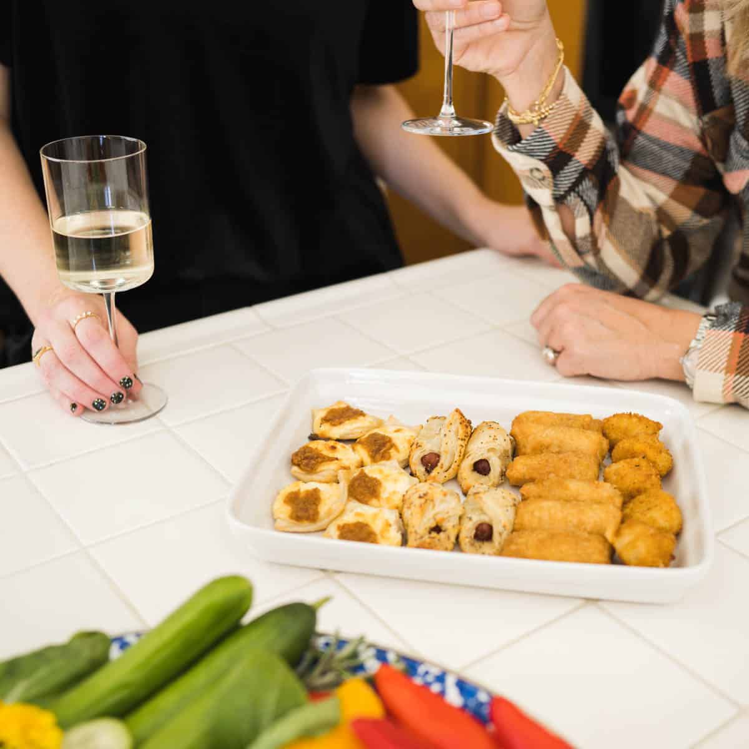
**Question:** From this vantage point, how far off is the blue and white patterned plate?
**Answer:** The depth is 0.863 metres.

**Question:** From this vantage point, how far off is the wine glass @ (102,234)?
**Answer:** The depth is 1.149 metres.

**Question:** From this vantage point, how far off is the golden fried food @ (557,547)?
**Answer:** The depth is 0.970 metres.

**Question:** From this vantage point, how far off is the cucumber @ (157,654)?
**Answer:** The depth is 0.799 metres.

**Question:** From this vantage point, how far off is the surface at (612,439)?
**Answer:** The depth is 1.128 metres.

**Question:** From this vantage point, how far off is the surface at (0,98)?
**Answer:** The depth is 1.552 metres.

